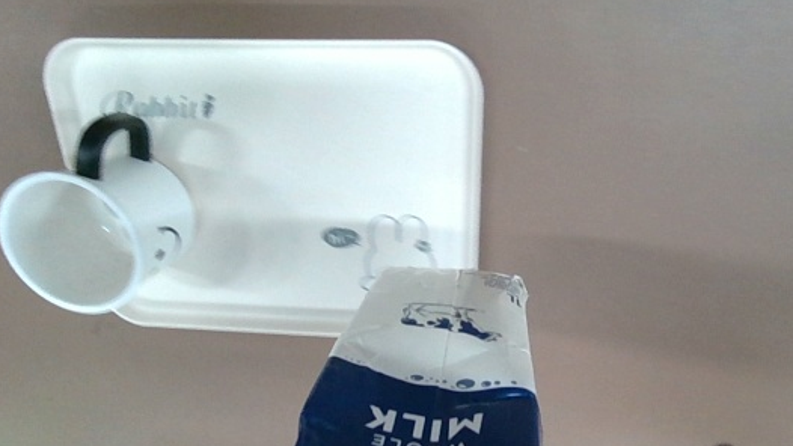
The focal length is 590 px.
### Can you tell whether the cup is broader than 20 centimeters?
a. Yes b. No
b.

### The length of the cup is what?
a. 6.1 centimeters b. 12.1 centimeters c. 3.1 centimeters
b.

### the depth at the cup?
a. 77.3 centimeters b. 43.0 centimeters
b.

